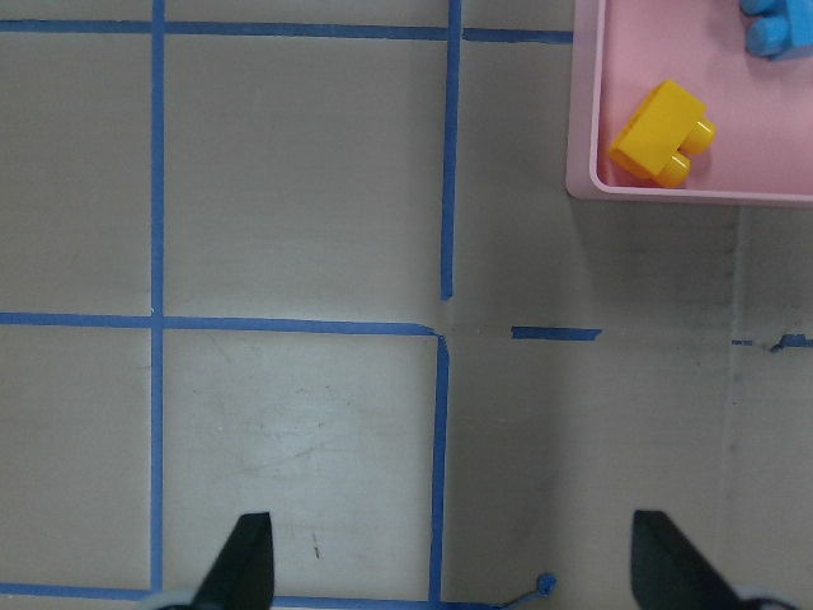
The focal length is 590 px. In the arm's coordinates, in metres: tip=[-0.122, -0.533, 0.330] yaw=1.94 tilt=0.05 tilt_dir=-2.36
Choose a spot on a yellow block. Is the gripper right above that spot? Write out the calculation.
Yellow block: at (661, 134)
Spot straight below the gripper: (433, 352)
Offset right in the picture ≈ 0.172 m
Offset up in the picture ≈ 0.170 m
Picture right, in the arm's axes = (cos(yaw), sin(yaw)) = (cos(1.94), sin(1.94)) = (-0.361, 0.933)
Picture up, in the arm's axes = (-sin(yaw), cos(yaw)) = (-0.933, -0.361)
Move = offset right * picture right + offset up * picture up = 0.172 * (-0.361, 0.933) + 0.170 * (-0.933, -0.361) = (-0.221, 0.099) m
New position = tip + move = (-0.122, -0.533) + (-0.221, 0.099) = (-0.343, -0.434) m
Length of the move = sqrt((-0.221)^2 + 0.099^2) = 0.242 m
Lined up (within 0.02 m)? 0.242 >= 0.02, so no
